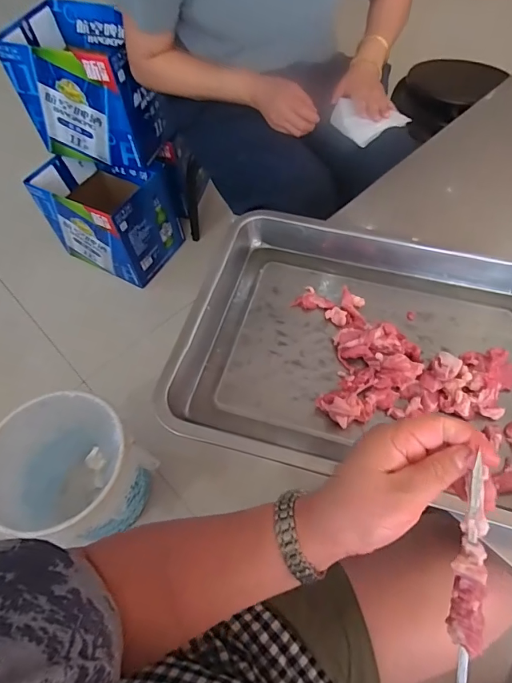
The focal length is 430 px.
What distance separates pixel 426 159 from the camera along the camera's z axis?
0.599 metres

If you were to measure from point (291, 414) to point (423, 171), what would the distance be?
1.325 feet

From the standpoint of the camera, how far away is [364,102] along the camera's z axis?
0.746 m

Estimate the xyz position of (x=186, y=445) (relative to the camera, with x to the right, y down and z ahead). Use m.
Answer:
(-0.154, 0.231, 0.991)

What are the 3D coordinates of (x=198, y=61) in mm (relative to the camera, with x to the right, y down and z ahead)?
(-112, -546, 831)

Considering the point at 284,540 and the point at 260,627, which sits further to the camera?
the point at 260,627

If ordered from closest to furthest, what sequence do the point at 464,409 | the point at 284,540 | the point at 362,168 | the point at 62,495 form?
1. the point at 284,540
2. the point at 464,409
3. the point at 362,168
4. the point at 62,495

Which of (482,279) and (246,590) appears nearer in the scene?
(246,590)

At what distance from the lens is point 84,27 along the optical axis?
3.356ft

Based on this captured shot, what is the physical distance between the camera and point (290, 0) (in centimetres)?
73.2

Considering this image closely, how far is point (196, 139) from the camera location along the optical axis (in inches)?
35.00

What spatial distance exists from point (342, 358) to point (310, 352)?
0.114 ft

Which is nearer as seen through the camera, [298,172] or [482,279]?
[482,279]

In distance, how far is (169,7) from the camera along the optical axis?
748 millimetres

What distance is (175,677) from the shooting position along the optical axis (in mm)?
381

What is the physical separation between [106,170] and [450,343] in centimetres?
109.9

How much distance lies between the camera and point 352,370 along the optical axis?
45.0 centimetres

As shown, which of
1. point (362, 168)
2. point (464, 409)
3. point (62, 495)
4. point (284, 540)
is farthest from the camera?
point (62, 495)

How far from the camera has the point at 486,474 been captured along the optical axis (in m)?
0.269

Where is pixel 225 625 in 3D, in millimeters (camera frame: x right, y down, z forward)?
(-28, 267, 422)

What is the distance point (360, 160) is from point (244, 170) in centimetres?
23.3

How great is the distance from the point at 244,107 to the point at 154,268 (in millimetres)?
551

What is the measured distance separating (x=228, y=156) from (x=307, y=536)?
0.754 meters
